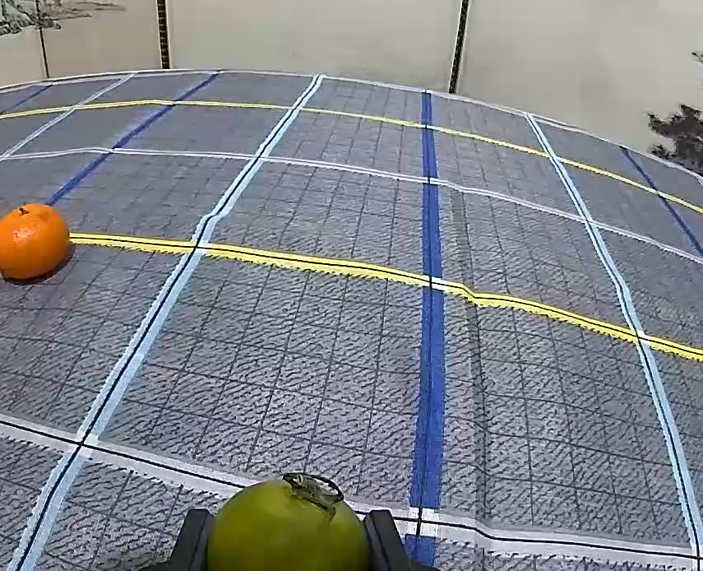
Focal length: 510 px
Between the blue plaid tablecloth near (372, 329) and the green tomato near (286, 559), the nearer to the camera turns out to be the green tomato.
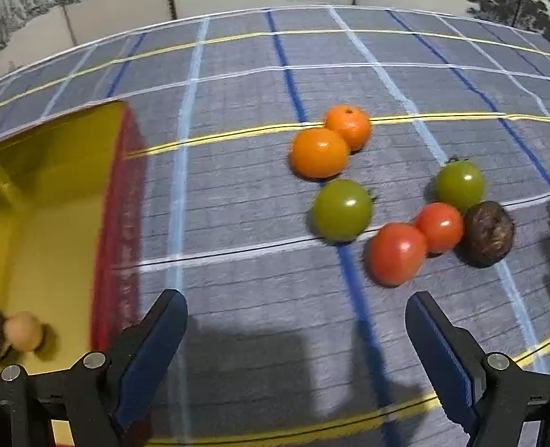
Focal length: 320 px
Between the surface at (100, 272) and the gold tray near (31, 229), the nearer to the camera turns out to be the surface at (100, 272).
